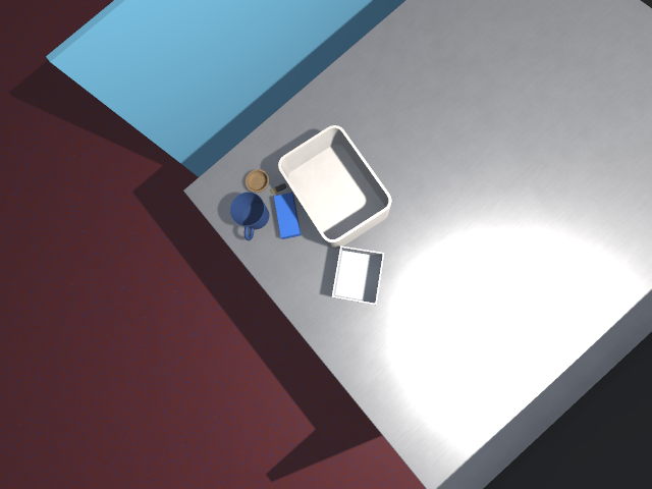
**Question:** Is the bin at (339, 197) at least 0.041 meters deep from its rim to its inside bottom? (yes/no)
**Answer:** yes

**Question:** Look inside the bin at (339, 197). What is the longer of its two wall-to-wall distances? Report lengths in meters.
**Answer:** 0.233

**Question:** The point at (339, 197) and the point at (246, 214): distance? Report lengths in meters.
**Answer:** 0.247

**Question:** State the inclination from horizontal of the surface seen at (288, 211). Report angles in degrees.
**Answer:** 1

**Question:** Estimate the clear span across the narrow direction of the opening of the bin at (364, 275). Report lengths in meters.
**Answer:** 0.096

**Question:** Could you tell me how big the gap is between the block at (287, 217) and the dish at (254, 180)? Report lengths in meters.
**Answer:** 0.033

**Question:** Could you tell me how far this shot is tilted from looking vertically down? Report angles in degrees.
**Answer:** 12

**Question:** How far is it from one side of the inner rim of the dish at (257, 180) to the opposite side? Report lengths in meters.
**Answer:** 0.054

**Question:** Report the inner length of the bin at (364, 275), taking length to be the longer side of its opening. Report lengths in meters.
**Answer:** 0.114

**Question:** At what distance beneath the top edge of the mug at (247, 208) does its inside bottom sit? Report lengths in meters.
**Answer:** 0.068

